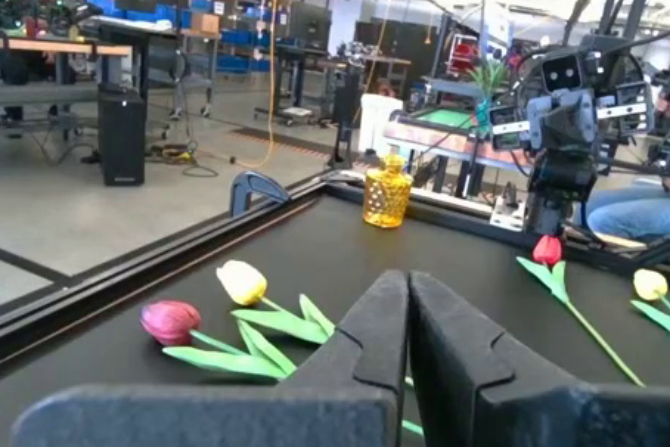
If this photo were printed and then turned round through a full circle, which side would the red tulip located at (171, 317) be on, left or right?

left

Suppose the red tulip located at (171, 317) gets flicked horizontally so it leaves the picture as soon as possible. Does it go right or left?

left

